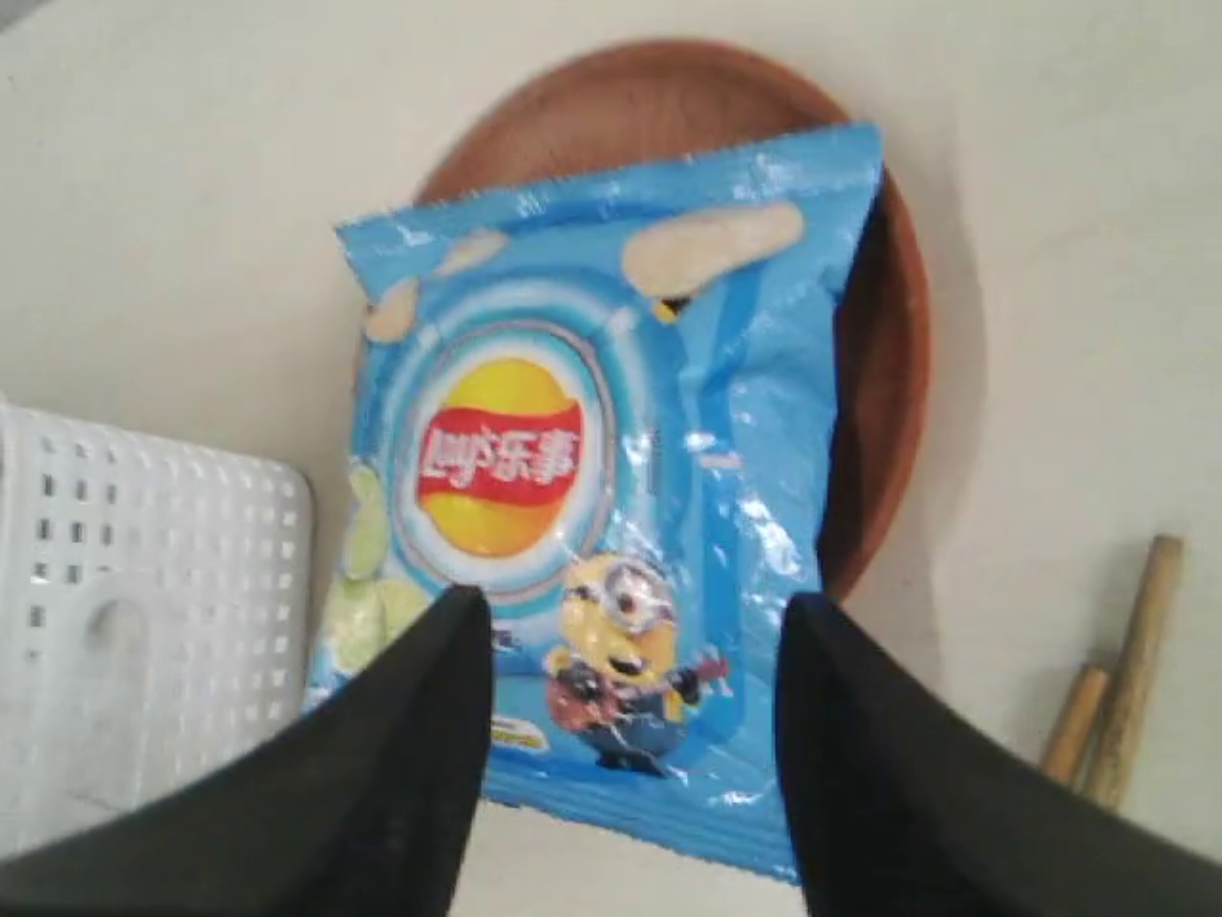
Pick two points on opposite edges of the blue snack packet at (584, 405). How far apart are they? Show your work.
Real span ≈ 11.9 cm
Opposite edges: (536, 804), (613, 171)
Span in the image = sqrt((613 - 536)^2 + (804 - 171)^2) = 638 px
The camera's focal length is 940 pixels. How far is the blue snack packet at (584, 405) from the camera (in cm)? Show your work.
Distance = focal length * real span / span in the image = 940 * 11.9 / 638 = 17.5 cm
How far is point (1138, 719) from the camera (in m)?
0.165
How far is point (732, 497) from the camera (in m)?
0.160
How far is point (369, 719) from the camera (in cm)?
8.2
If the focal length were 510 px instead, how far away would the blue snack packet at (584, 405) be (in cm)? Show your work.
Distance = focal length * real span / span in the image = 510 * 11.9 / 638 = 9.5 cm
